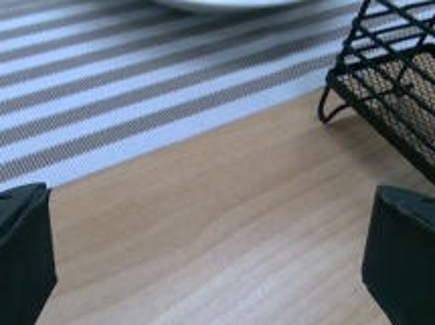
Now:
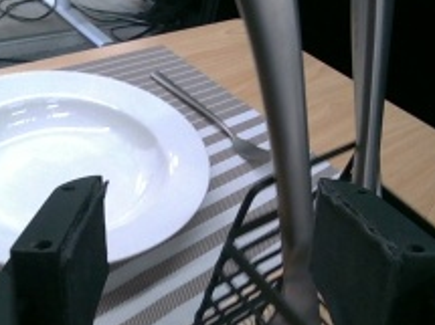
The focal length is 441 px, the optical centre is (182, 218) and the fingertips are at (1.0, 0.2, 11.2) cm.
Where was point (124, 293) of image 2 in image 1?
[263, 56]
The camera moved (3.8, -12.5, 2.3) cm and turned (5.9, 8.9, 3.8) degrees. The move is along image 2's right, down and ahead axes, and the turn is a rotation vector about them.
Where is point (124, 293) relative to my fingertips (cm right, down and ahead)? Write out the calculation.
Same point in image 1: (263, 56)
Lens distortion: small
With the camera's turn undone = (263, 56) rotated by (-5.9, -8.9, -3.8) degrees = (183, 105)
Shift in y = 105 - 293 = -188 px
Pixels from centre = 105 - 218 = -113 px
Depth = (focal length * move down - pixels from centre * move ahead) / shift = (441 * (-12.5) - (-113) * 2.3) / (-188) = (-5512.5 - (-259.9)) / (-188) = -5252.6 / (-188) = 27.9 cm
Right of the camera = (x - centre x) * depth / focal length = (124 - 182) * 27.9 / 441 = -3.7 cm
Down from the camera = (y - centre y) * depth / focal length = (293 - 218) * 27.9 / 441 = 4.7 cm
Offset = (right, down, depth) - fingertips = (-3.7, 4.7, 27.9) - (1.0, 0.2, 11.2) = (-4.7, 4.5, 16.7) cm
Between the fingers? no
